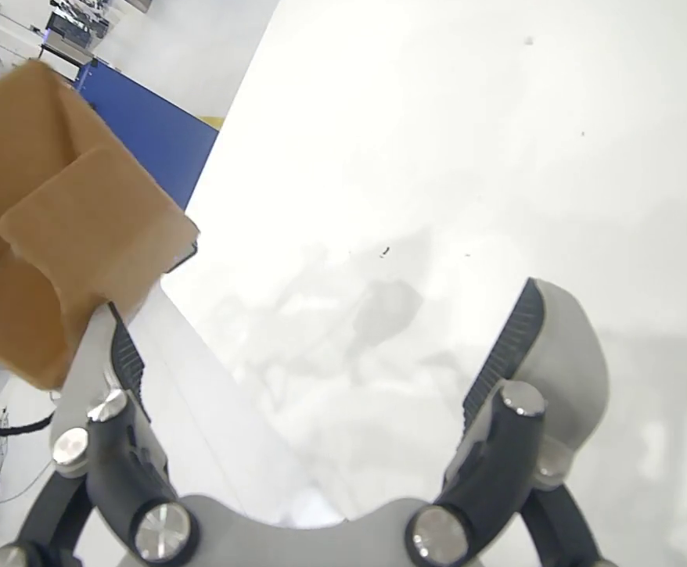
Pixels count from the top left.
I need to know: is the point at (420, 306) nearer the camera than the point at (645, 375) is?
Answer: no
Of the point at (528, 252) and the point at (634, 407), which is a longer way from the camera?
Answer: the point at (528, 252)
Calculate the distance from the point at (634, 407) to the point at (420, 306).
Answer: 14.2 cm
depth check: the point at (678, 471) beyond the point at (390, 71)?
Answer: no
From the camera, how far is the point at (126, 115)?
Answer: 117.1 cm
